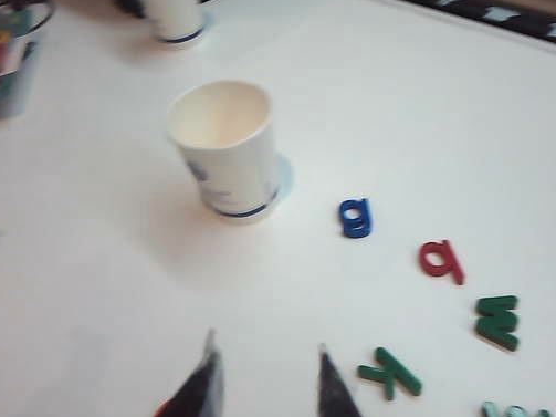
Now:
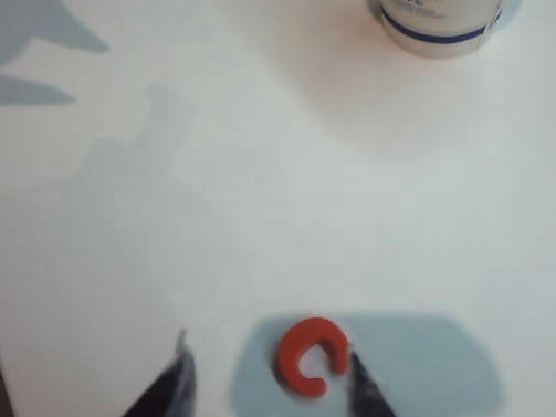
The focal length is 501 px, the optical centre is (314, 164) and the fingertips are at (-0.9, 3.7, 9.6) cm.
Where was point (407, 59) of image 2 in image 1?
[228, 228]
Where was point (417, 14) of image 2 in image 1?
[223, 204]
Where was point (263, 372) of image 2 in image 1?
out of view
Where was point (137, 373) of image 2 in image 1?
out of view
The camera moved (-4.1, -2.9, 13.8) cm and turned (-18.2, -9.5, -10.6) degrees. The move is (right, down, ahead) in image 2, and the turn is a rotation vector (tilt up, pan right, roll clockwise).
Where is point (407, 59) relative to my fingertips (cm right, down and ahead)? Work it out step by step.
Match in image 1: (228, 228)
Lens distortion: small
Without the rotation = (228, 228) rotated by (18.2, 9.5, 10.6) degrees = (316, 59)
Shift in x = 316 - 407 = -91 px
Pixels from centre = 316 - 314 = 2 px
Depth = (focal length × move right - pixels from centre × move ahead) / shift = (501 × (-4.1) - 2 × 13.8) / (-91) = (-2054.1 - 27.6) / (-91) = -2081.7 / (-91) = 22.9 cm
Right of the camera = (x - centre x) × depth / focal length = (407 - 314) × 22.9 / 501 = 4.3 cm
Down from the camera = (y - centre y) × depth / focal length = (59 - 164) × 22.9 / 501 = -4.8 cm
Offset = (right, down, depth) - fingertips = (4.3, -4.8, 22.9) - (-0.9, 3.7, 9.6) = (5.2, -8.5, 13.3) cm
Between the fingers? no
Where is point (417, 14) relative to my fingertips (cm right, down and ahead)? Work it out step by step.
Match in image 1: (223, 204)
Lens distortion: small
Without the rotation = (223, 204) rotated by (18.2, 9.5, 10.6) degrees = (315, 34)
Shift in x = 315 - 417 = -102 px
Pixels from centre = 315 - 314 = 1 px
Depth = (focal length × move right - pixels from centre × move ahead) / shift = (501 × (-4.1) - 1 × 13.8) / (-102) = (-2054.1 - 13.8) / (-102) = -2067.9 / (-102) = 20.3 cm
Right of the camera = (x - centre x) × depth / focal length = (417 - 314) × 20.3 / 501 = 4.2 cm
Down from the camera = (y - centre y) × depth / focal length = (14 - 164) × 20.3 / 501 = -6.1 cm
Offset = (right, down, depth) - fingertips = (4.2, -6.1, 20.3) - (-0.9, 3.7, 9.6) = (5.1, -9.8, 10.7) cm
Between the fingers? no
